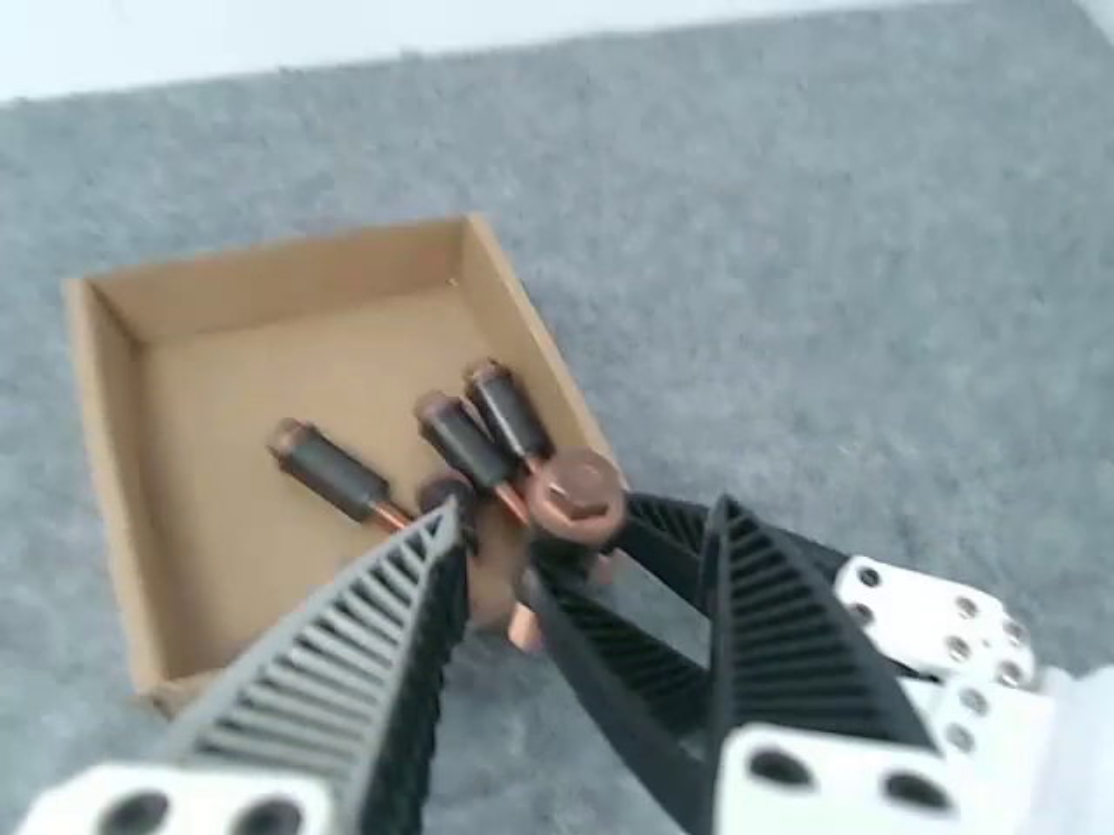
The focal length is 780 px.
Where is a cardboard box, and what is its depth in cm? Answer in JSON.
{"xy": [326, 331], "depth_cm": 31.4}
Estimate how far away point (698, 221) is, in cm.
38.8
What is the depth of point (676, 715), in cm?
14.4
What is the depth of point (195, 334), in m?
0.30
